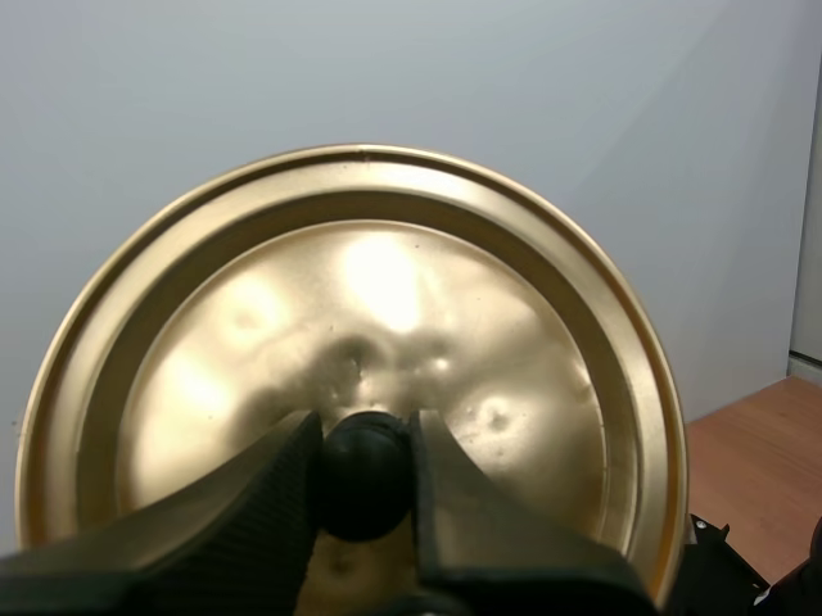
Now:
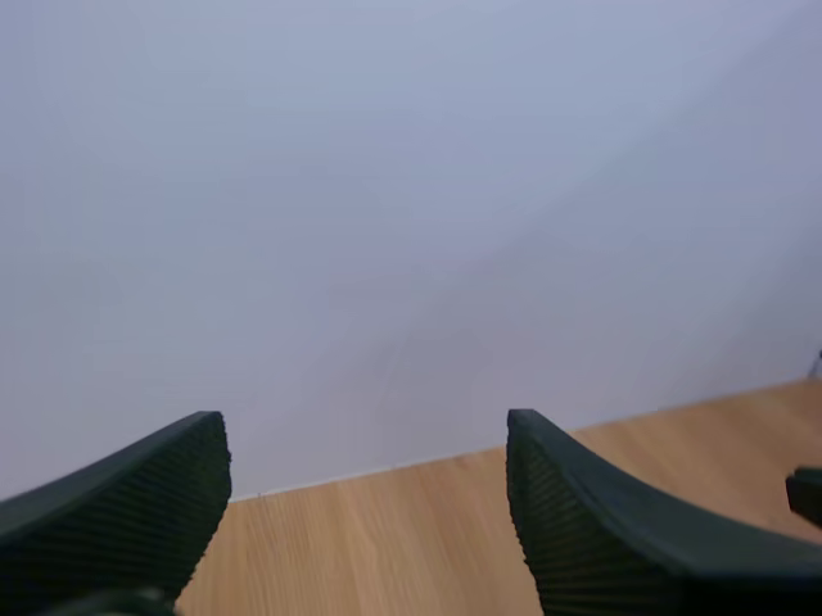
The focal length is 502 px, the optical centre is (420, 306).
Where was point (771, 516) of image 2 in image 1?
[760, 512]
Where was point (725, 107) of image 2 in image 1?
[607, 185]
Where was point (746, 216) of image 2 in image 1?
[661, 258]
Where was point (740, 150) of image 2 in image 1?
[634, 212]
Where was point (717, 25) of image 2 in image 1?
[576, 133]
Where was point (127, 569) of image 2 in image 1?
on the gripper
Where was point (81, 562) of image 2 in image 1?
on the gripper
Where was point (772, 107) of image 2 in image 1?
[647, 174]
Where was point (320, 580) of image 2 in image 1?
out of view
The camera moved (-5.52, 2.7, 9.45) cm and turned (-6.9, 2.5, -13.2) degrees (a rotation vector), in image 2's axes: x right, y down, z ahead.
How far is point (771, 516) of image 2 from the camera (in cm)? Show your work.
Same point in image 1: (760, 512)
Lens distortion: small
With the camera's turn undone = (760, 512) rotated by (6.9, -2.5, 13.2) degrees = (669, 504)
Shift in x = 669 - 771 = -102 px
Pixels from centre = 669 - 420 = 249 px
Depth = (focal length × move right - pixels from centre × move ahead) / shift = (502 × (-5.52) - 249 × 9.45) / (-102) = (-2771.04 - 2353.05) / (-102) = -5124.09 / (-102) = 50.2 cm
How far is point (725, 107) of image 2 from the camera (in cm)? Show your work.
Same point in image 1: (607, 185)
Lens distortion: small
With the camera's turn undone = (607, 185) rotated by (6.9, -2.5, 13.2) degrees = (618, 167)
Shift in x = 618 - 725 = -107 px
Pixels from centre = 618 - 420 = 198 px
Depth = (focal length × move right - pixels from centre × move ahead) / shift = (502 × (-5.52) - 198 × 9.45) / (-107) = (-2771.04 - 1871.1) / (-107) = -4642.14 / (-107) = 43.4 cm
